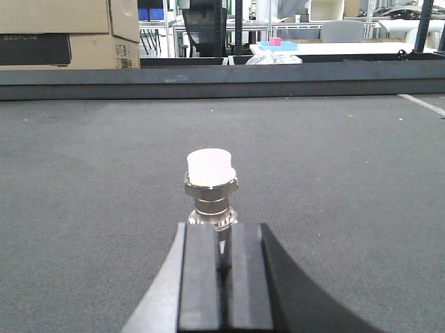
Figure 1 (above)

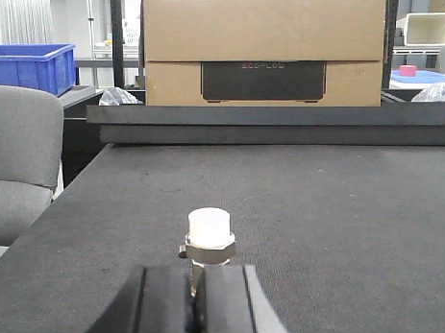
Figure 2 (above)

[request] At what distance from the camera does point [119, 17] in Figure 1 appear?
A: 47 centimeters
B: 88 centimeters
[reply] B
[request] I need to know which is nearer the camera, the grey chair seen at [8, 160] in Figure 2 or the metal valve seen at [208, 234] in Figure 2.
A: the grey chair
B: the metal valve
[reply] B
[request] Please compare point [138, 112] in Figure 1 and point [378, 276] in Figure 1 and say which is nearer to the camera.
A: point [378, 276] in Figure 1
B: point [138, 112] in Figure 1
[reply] A
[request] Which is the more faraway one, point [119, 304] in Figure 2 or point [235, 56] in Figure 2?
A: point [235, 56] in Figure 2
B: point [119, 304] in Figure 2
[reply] A
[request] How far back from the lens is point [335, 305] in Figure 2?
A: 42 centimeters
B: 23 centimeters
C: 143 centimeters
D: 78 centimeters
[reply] A
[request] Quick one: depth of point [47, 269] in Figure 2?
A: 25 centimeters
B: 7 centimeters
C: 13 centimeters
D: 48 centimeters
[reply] D
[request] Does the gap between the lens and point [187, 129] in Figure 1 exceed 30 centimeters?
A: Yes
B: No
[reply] A
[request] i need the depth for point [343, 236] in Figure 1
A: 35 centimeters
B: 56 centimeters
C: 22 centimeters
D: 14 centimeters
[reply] A
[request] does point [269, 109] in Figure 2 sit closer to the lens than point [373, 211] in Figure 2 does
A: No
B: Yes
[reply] A
